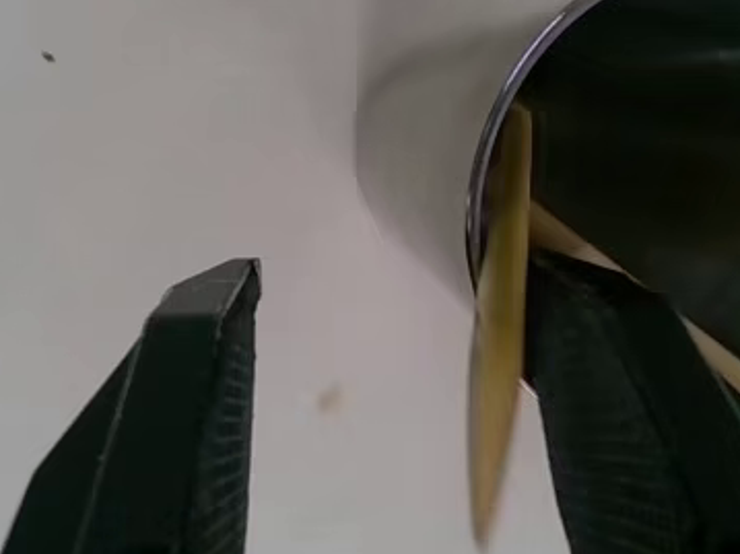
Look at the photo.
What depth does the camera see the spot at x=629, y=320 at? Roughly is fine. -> 8 centimeters
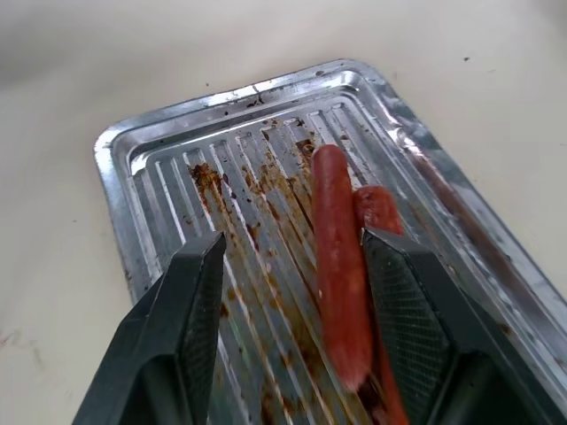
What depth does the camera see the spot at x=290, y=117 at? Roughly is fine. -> 17 centimeters
